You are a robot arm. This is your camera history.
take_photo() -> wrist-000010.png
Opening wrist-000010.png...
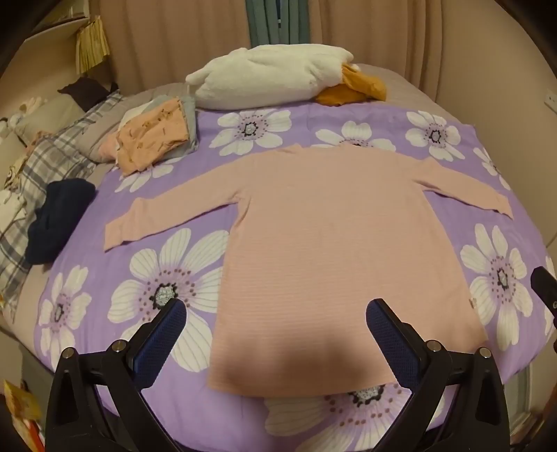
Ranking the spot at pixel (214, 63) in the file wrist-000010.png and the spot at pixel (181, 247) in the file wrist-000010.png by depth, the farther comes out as the spot at pixel (214, 63) in the file wrist-000010.png.
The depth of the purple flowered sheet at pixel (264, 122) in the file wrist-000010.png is 22 inches.
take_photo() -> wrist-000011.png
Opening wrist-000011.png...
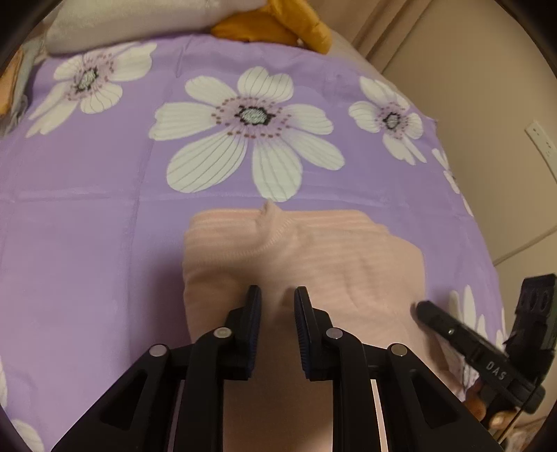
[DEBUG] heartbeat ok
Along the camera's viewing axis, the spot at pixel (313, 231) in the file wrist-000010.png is 13 inches out.
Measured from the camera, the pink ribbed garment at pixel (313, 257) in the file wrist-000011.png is 5 inches away.
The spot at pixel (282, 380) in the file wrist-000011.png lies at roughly 4 inches from the camera.
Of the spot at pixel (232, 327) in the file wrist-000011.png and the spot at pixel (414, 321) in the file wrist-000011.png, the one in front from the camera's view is the spot at pixel (232, 327) in the file wrist-000011.png.
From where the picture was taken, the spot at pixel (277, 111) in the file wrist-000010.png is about 22 inches away.
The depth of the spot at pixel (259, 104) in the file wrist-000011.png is 10 inches.
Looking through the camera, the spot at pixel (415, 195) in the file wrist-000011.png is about 11 inches away.
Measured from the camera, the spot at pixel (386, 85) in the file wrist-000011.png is 14 inches away.
